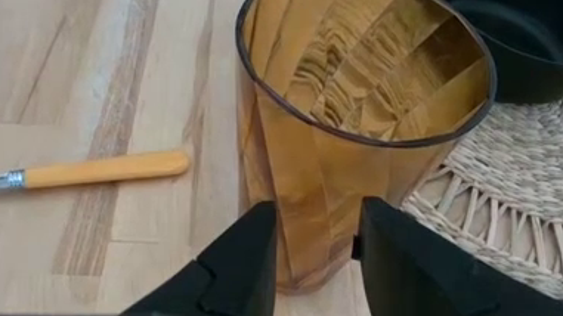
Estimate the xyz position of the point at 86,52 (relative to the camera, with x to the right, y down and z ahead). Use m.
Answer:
(-0.147, -0.080, 0.350)

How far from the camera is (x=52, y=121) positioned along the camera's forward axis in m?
0.310

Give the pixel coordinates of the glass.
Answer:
(361, 102)

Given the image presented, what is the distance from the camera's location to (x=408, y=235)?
0.085 meters

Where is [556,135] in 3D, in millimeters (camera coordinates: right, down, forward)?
(212, -18, 372)

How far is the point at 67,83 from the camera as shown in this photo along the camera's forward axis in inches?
13.03

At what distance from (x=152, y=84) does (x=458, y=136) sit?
252 mm

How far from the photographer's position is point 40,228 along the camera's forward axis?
10.53 inches

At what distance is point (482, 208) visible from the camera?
32.1cm

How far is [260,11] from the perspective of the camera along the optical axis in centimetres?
17.3

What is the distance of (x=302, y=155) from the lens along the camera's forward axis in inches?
5.95

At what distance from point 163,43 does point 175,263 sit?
183 millimetres

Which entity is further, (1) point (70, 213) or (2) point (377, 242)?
(1) point (70, 213)

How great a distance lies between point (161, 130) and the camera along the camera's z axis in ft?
1.051

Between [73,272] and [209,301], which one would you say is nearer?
[209,301]

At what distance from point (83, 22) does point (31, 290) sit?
21.6 centimetres

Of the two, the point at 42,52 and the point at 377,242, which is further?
the point at 42,52

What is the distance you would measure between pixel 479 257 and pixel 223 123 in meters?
0.186
